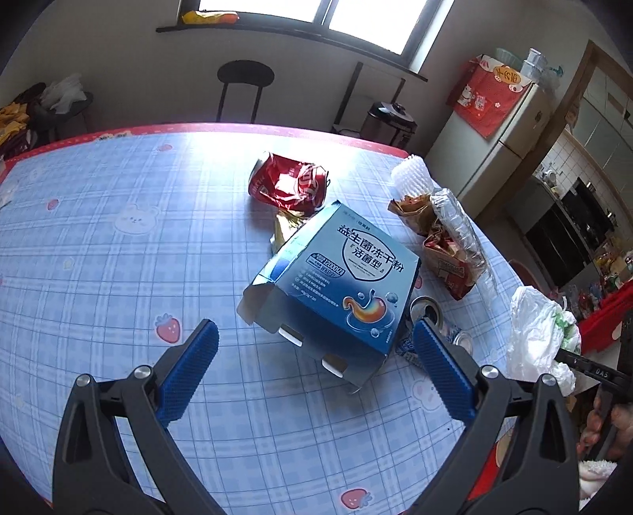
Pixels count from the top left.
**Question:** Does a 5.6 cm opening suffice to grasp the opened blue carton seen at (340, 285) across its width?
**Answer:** no

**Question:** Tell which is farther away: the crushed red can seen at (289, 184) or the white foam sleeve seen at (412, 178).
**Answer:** the white foam sleeve

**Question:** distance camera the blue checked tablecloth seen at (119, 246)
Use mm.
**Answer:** approximately 211 mm

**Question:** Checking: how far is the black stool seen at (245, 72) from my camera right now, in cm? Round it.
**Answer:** approximately 77 cm

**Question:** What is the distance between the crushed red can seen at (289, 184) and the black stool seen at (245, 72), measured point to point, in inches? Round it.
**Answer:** approximately 33 in

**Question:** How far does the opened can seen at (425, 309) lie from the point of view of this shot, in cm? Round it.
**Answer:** approximately 25 cm

